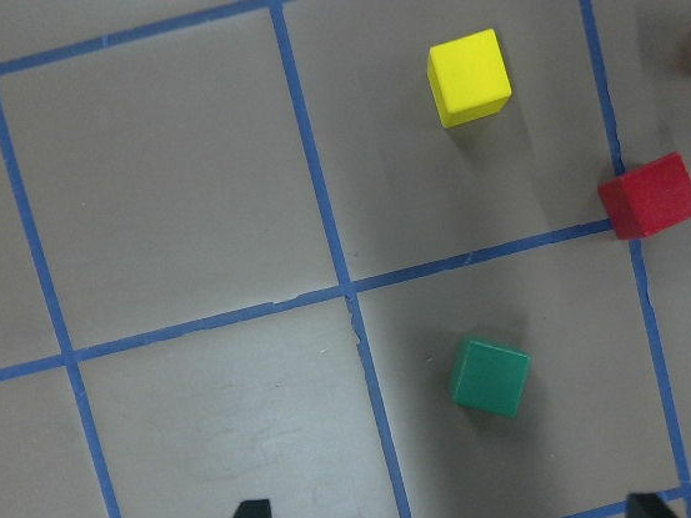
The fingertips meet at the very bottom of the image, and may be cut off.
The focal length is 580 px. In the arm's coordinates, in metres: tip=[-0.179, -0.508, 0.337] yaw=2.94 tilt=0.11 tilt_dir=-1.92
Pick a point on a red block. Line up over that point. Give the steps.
Red block: at (655, 196)
Where the gripper would land: (412, 367)
Offset right in the picture ≈ 0.181 m
Offset up in the picture ≈ 0.130 m
Picture right, in the arm's axes = (cos(yaw), sin(yaw)) = (cos(2.94), sin(2.94)) = (-0.980, 0.200)
Picture up, in the arm's axes = (-sin(yaw), cos(yaw)) = (-0.200, -0.980)
Move = offset right × picture right + offset up × picture up = 0.181 × (-0.980, 0.200) + 0.130 × (-0.200, -0.980) = (-0.203, -0.091) m
Target = tip + move = (-0.179, -0.508) + (-0.203, -0.091) = (-0.382, -0.599) m
Length of the move = √((-0.203)² + (-0.091)²) = 0.222 m
Lined up already (within 0.02 m)? 0.222 ≥ 0.02, so no
